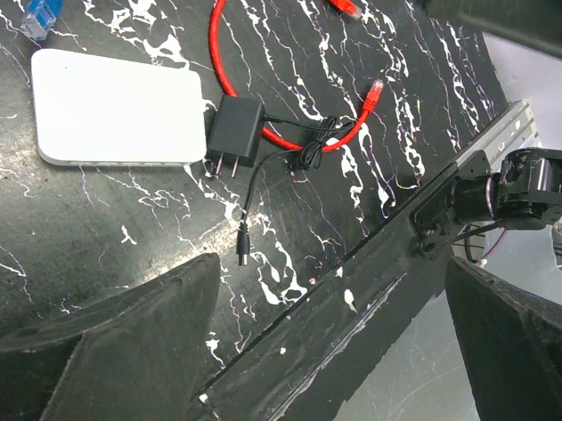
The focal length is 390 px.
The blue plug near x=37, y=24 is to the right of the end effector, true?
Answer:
no
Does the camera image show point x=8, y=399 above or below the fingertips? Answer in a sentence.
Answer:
In the camera image, point x=8, y=399 is below the fingertips.
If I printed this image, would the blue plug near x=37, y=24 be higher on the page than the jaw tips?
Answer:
Yes.
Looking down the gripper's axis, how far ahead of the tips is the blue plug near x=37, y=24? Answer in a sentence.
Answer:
The forward offset of the blue plug near x=37, y=24 from the gripper's fingertips along the gripper's axis is 142 millimetres.
